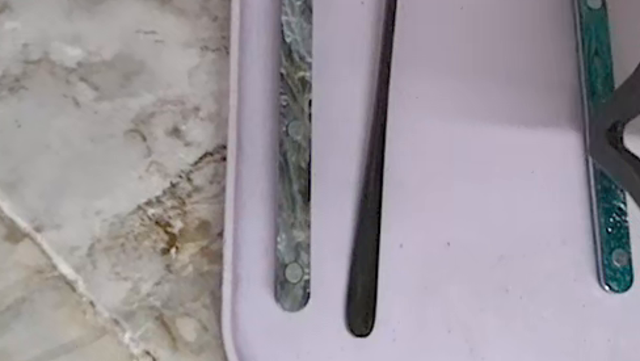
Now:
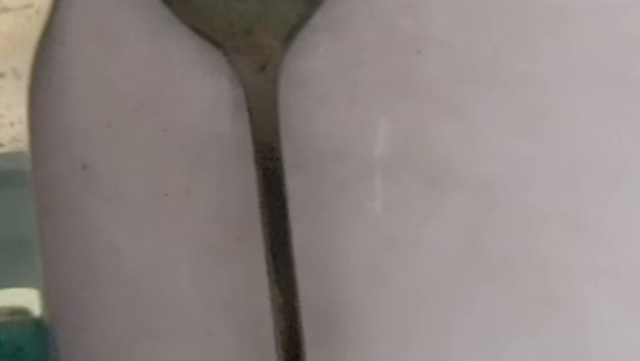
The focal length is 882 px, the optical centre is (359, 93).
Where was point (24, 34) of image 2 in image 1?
out of view
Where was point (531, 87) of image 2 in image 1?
out of view
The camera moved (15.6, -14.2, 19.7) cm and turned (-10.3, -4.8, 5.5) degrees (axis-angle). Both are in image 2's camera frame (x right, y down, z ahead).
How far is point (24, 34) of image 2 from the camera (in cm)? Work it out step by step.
Match in image 1: out of view, so can't triangulate
Depth: about 12.8 cm
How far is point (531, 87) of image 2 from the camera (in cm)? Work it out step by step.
Match in image 1: out of view, so can't triangulate
Depth: about 13.8 cm
